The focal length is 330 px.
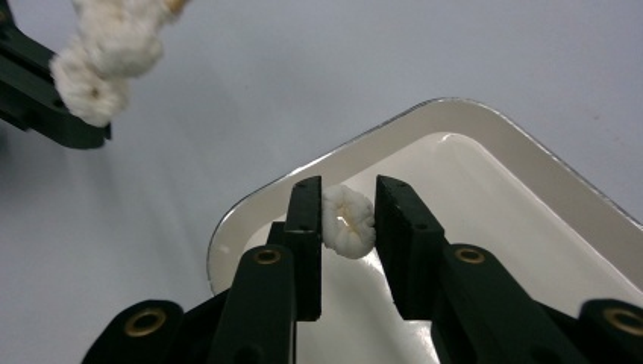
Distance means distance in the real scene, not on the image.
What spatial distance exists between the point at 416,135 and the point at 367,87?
1.89 inches

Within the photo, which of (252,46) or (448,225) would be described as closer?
(448,225)

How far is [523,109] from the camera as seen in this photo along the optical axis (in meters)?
0.177

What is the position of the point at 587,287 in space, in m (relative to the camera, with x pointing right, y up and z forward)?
(0.104, -0.041, 0.127)

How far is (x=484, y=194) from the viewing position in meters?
0.151

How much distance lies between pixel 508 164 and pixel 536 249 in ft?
0.134

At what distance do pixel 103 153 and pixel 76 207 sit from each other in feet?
0.112

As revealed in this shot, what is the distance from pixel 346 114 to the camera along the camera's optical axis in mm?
187

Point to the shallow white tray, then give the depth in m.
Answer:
(487,161), 0.160 m

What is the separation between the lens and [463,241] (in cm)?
14.1

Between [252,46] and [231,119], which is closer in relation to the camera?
[231,119]

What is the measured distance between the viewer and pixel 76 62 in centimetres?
9.3

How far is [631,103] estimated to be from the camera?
17.2cm

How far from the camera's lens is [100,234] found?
162 millimetres

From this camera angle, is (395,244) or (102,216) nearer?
(395,244)

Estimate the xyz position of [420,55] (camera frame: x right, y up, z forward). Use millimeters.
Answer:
(63, 79, 206)

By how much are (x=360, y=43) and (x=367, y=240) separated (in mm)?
164

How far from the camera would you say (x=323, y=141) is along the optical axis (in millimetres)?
178
